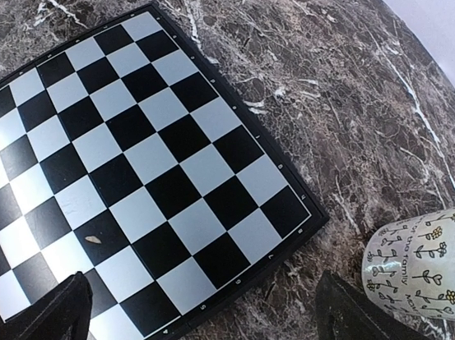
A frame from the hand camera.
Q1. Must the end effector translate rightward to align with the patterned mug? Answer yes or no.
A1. yes

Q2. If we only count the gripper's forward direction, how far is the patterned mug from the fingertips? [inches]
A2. 1.5

